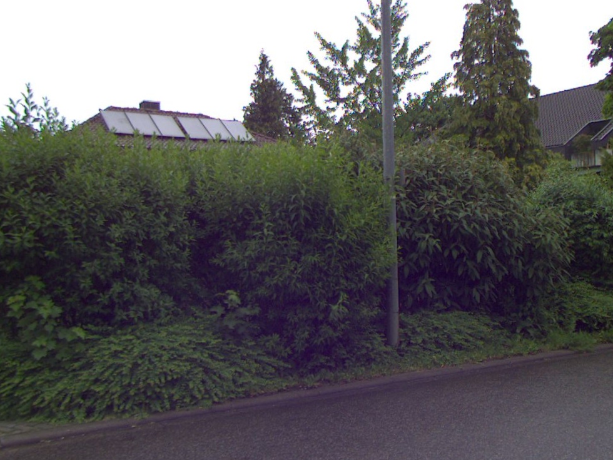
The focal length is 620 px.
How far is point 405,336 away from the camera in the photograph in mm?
8010

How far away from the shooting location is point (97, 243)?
242 inches

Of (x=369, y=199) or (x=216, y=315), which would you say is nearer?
(x=216, y=315)

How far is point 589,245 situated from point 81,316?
8243 mm

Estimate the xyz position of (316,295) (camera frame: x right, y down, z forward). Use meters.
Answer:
(0.11, 0.70, 6.79)

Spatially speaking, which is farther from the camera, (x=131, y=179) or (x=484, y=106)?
(x=484, y=106)

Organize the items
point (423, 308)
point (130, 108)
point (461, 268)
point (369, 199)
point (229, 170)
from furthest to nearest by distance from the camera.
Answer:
point (130, 108), point (461, 268), point (423, 308), point (369, 199), point (229, 170)

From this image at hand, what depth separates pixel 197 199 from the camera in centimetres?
720

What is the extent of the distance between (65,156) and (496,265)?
6.04 meters

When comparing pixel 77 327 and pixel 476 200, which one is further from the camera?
pixel 476 200

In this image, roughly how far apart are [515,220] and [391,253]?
119 inches

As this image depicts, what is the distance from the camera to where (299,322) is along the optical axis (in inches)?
267

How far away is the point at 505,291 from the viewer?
10.5 m

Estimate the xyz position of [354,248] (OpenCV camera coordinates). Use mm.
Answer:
(555, 202, 7240)

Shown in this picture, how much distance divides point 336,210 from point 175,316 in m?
2.16

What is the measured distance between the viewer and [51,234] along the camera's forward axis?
227 inches

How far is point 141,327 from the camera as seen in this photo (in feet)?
20.2

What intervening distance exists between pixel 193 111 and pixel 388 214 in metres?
26.9

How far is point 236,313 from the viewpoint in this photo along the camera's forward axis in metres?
6.63

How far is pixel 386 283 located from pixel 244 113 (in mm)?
42283

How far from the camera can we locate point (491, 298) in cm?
988

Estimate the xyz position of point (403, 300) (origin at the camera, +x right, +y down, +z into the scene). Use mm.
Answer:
(1299, 914, 8406)

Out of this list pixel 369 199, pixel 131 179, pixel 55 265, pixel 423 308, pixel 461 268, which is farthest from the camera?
pixel 461 268
